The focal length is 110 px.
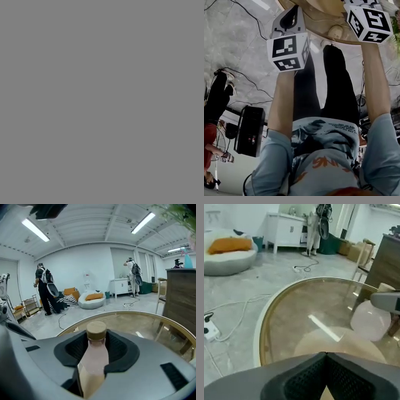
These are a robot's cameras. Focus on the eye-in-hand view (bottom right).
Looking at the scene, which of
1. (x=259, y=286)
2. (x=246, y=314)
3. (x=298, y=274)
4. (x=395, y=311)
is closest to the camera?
(x=395, y=311)

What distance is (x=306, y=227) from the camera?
2303mm

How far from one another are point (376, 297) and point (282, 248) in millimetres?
2947

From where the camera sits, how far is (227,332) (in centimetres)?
68.9

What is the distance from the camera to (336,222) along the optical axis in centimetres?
348.0

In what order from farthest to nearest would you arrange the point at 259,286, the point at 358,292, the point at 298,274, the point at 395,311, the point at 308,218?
1. the point at 308,218
2. the point at 298,274
3. the point at 259,286
4. the point at 358,292
5. the point at 395,311

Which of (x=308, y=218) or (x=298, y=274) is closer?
(x=298, y=274)

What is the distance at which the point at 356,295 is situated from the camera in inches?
19.73

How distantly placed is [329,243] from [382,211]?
3606 millimetres

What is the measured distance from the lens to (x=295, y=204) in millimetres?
2248

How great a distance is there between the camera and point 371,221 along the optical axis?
393.6 cm

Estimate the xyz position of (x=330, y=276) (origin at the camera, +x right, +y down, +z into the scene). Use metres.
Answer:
(0.436, -0.410, 1.742)

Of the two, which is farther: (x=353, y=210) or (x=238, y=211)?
(x=353, y=210)

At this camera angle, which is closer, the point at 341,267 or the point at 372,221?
the point at 341,267

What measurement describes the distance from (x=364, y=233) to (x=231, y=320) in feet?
19.846

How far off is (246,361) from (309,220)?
2.592 metres

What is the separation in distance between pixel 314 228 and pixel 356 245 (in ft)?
5.913

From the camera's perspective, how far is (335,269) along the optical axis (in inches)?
82.01

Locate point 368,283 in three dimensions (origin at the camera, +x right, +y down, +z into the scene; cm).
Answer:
(54.6, -15.6, 83.4)

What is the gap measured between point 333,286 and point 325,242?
285.0cm

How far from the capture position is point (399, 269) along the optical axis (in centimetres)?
62.2

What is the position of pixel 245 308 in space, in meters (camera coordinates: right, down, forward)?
(-0.450, 0.050, 0.891)

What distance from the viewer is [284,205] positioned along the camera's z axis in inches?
83.59
